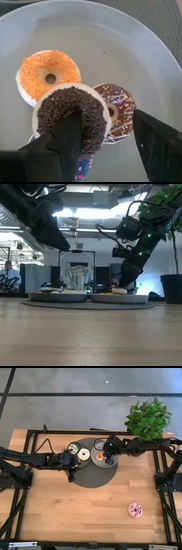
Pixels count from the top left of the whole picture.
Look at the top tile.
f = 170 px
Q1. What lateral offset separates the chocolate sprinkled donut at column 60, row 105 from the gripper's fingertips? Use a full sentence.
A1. The arm's lateral step to align the jaws with the chocolate sprinkled donut at column 60, row 105 is 28 mm left.

